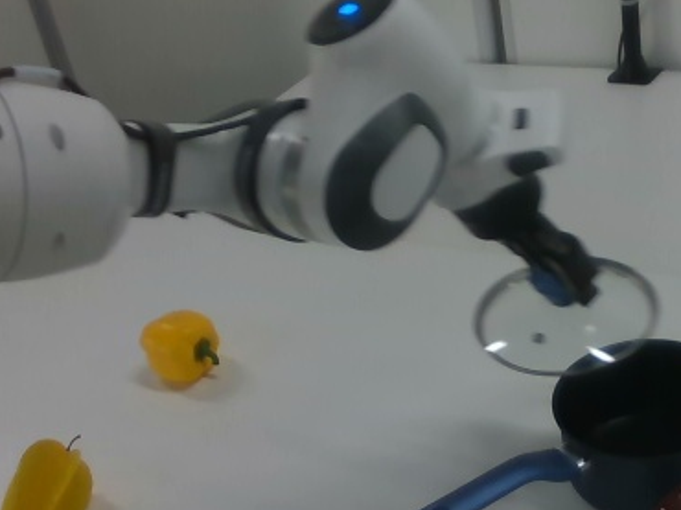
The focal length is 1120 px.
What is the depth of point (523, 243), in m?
0.93
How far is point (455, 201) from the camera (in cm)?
85.9
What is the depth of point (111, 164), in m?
0.60
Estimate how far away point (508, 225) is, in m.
0.89
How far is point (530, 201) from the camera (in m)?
0.89
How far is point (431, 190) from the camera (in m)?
0.85
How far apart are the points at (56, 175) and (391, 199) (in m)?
0.24
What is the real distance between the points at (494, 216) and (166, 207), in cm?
25.3
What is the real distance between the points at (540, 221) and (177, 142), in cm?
29.5
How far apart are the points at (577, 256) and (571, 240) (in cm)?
1.6
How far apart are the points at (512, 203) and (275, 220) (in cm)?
19.4
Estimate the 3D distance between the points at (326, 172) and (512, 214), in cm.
19.7
